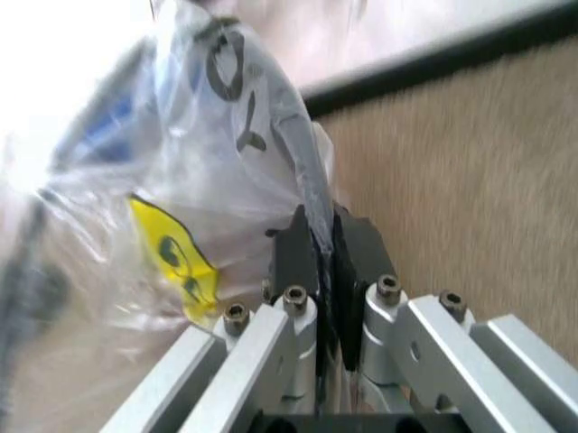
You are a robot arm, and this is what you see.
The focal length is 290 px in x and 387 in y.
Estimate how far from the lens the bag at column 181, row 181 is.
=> approx. 162 millimeters
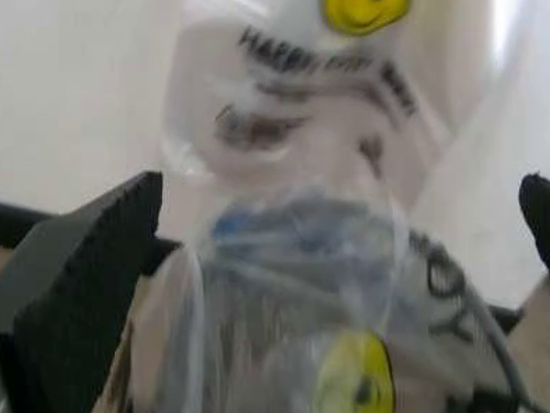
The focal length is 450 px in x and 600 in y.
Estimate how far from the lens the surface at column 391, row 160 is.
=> approx. 477 millimeters
